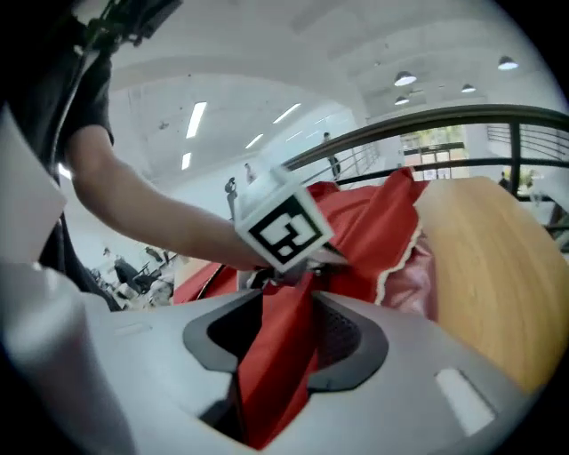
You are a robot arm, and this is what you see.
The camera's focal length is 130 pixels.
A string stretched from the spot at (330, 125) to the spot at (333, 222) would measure 550.6 centimeters.
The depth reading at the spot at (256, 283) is 18.2 centimeters.
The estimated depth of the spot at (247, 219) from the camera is 11.2 centimeters.
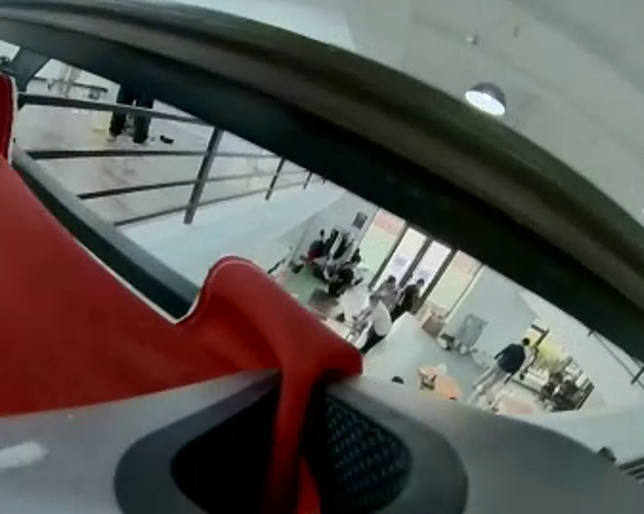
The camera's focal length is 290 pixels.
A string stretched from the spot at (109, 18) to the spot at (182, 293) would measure 26.0 centimeters.
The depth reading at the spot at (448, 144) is 14.5 centimeters.
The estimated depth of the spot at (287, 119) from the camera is 16.4 centimeters.
